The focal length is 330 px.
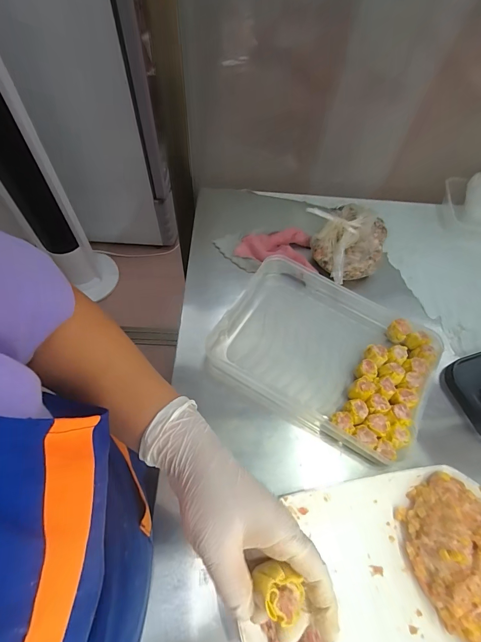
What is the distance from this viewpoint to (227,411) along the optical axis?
0.465 meters

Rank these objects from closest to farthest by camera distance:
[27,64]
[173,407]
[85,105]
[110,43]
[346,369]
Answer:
[173,407] → [346,369] → [110,43] → [27,64] → [85,105]

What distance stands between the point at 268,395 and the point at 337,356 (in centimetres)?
12.6

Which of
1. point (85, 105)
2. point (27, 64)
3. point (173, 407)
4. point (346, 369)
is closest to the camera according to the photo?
point (173, 407)

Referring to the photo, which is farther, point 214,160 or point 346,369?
point 214,160

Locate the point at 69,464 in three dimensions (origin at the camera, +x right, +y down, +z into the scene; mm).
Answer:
(-92, 78, 177)

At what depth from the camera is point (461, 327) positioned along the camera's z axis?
552mm

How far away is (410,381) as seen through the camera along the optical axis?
457mm

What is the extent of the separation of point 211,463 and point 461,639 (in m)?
0.358

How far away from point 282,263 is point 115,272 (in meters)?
1.241

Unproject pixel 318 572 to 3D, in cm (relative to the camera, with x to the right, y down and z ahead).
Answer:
(4.9, 16.0, 20.8)

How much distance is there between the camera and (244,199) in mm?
689

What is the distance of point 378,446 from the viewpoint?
413 millimetres

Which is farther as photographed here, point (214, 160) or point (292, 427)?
point (214, 160)

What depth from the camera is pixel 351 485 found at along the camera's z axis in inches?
15.53

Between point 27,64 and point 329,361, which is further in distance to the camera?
point 27,64

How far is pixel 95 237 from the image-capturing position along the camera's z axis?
154.7 centimetres

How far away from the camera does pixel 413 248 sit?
0.633 m

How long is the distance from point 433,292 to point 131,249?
1348 mm

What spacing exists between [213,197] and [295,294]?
0.293 metres

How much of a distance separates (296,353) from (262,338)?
0.057m

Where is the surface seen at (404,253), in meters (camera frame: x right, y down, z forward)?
(0.312, -0.128, 0.622)

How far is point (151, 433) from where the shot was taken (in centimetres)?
23.9
